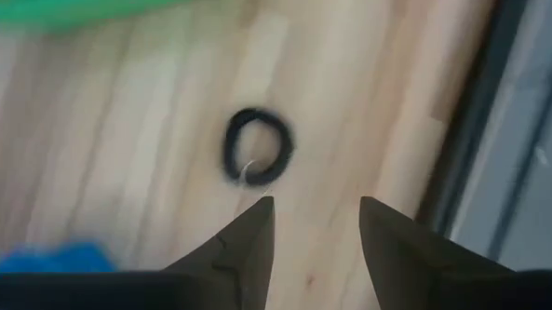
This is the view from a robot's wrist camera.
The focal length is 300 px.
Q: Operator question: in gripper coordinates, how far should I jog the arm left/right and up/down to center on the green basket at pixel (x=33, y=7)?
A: The alignment correction needed for the green basket at pixel (x=33, y=7) in the gripper's own frame is 12.1 cm left and 7.1 cm up.
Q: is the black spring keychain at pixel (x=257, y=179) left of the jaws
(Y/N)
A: Y
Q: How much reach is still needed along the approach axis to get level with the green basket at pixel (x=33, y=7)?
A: 4.6 cm forward.
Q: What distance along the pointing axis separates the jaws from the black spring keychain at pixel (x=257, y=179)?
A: Estimated 8.5 cm.
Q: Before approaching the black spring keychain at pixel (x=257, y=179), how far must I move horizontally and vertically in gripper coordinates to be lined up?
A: The sideways and vertical offset from the gripper's axis to the black spring keychain at pixel (x=257, y=179) is 3.3 cm left and 2.7 cm down.
